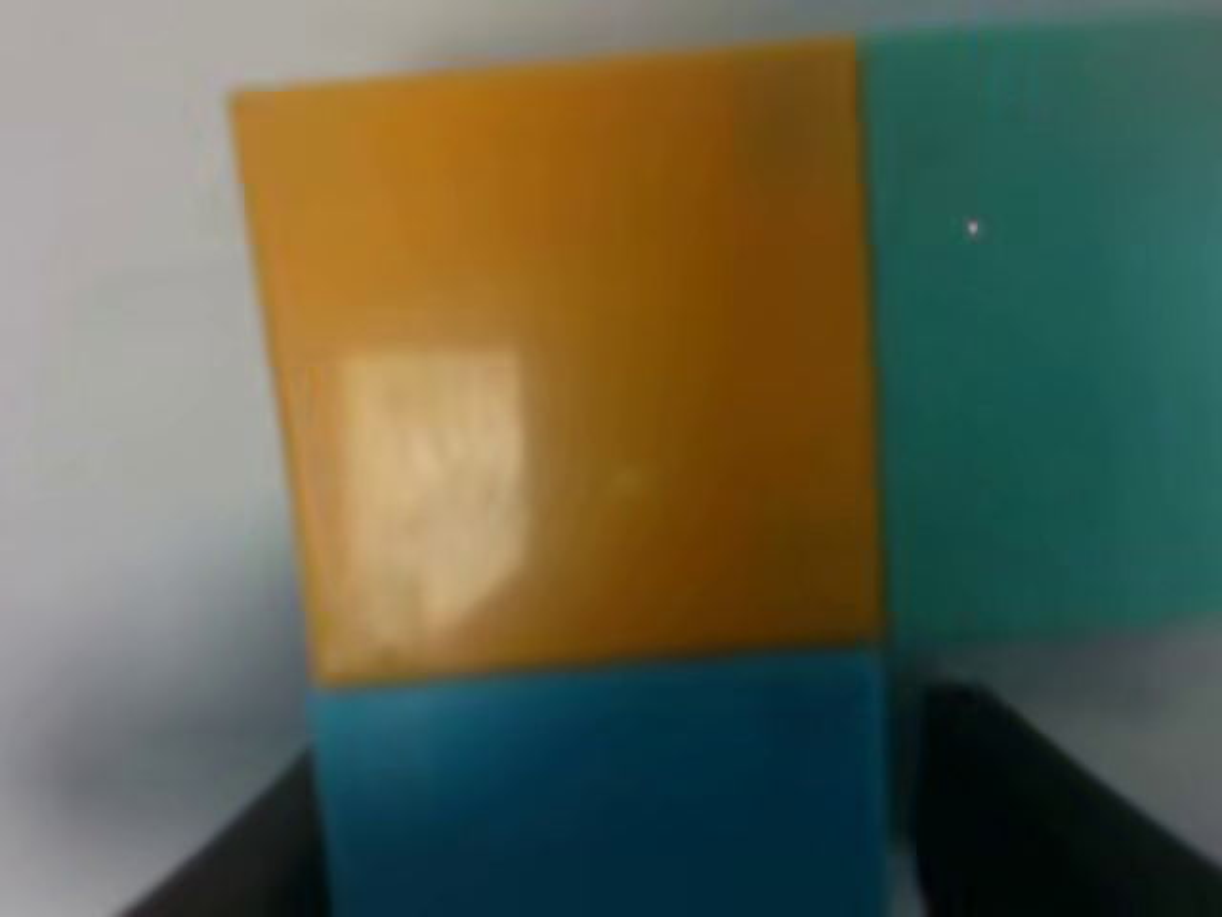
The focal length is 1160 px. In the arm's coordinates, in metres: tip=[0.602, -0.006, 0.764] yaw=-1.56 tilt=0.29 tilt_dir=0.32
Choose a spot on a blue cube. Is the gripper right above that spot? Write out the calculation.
Blue cube: at (602, 784)
Where the gripper would land: (638, 749)
Error right in the picture ≈ -0.002 m
Error up in the picture ≈ 0.007 m (measured parallel to the ground, though from here the point appears below the landing spot)
Picture right, in the arm's axes = (cos(yaw), sin(yaw)) = (cos(-1.56), sin(-1.56)) = (0.011, -1.000)
Picture up, in the arm's axes = (-sin(yaw), cos(yaw)) = (1.000, 0.011)
Move = error right × picture right + error up × picture up = -0.002 × (0.011, -1.000) + 0.007 × (1.000, 0.011) = (0.007, 0.002) m
Target = tip + move = (0.602, -0.006) + (0.007, 0.002) = (0.609, -0.004) m
Distance to move = √(0.007² + 0.002²) = 0.007 m
Lined up (within 0.02 m)? 0.007 < 0.02, so yes
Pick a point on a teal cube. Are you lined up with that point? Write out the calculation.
Teal cube: at (1041, 325)
Where the gripper would land: (638, 749)
Error right in the picture ≈ 0.032 m
Error up in the picture ≈ 0.044 m
Picture right, in the arm's axes = (cos(yaw), sin(yaw)) = (cos(-1.56), sin(-1.56)) = (0.011, -1.000)
Picture up, in the arm's axes = (-sin(yaw), cos(yaw)) = (1.000, 0.011)
Move = error right × picture right + error up × picture up = 0.032 × (0.011, -1.000) + 0.044 × (1.000, 0.011) = (0.044, -0.032) m
Target = tip + move = (0.602, -0.006) + (0.044, -0.032) = (0.646, -0.038) m
Distance to move = √(0.044² + (-0.032)²) = 0.054 m
Lined up (within 0.02 m)? 0.054 ≥ 0.02, so no
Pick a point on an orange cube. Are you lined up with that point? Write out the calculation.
Orange cube: at (573, 342)
Where the gripper would land: (638, 749)
Error right in the picture ≈ -0.004 m
Error up in the picture ≈ 0.042 m
Picture right, in the arm's axes = (cos(yaw), sin(yaw)) = (cos(-1.56), sin(-1.56)) = (0.011, -1.000)
Picture up, in the arm's axes = (-sin(yaw), cos(yaw)) = (1.000, 0.011)
Move = error right × picture right + error up × picture up = -0.004 × (0.011, -1.000) + 0.042 × (1.000, 0.011) = (0.042, 0.004) m
Target = tip + move = (0.602, -0.006) + (0.042, 0.004) = (0.644, -0.002) m
Distance to move = √(0.042² + 0.004²) = 0.042 m
Lined up (within 0.02 m)? 0.042 ≥ 0.02, so no
